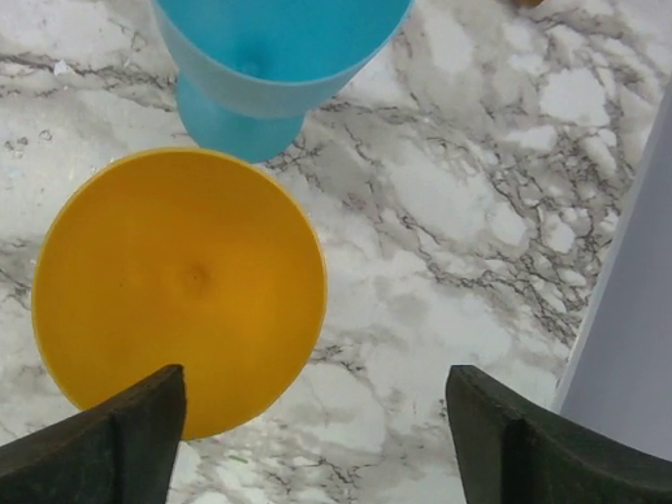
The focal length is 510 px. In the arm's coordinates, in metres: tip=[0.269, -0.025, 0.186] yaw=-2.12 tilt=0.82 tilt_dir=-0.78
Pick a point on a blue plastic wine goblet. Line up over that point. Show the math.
Blue plastic wine goblet: pixel (267, 55)
Where the gripper would land: (308, 364)
Offset right in the image ≈ 0.000 m
Offset up in the image ≈ 0.132 m
Image right, in the arm's axes = (cos(yaw), sin(yaw)) = (cos(-2.12), sin(-2.12)) = (-0.522, -0.853)
Image up, in the arm's axes = (-sin(yaw), cos(yaw)) = (0.853, -0.522)
Move = offset right × image right + offset up × image up = 0.000 × (-0.522, -0.853) + 0.132 × (0.853, -0.522) = (0.113, -0.069) m
Target = tip + move = (0.269, -0.025) + (0.113, -0.069) = (0.382, -0.094) m
Distance to move = √(0.113² + (-0.069)²) = 0.132 m
Already lined up (within 0.02 m)? 0.132 ≥ 0.02, so no
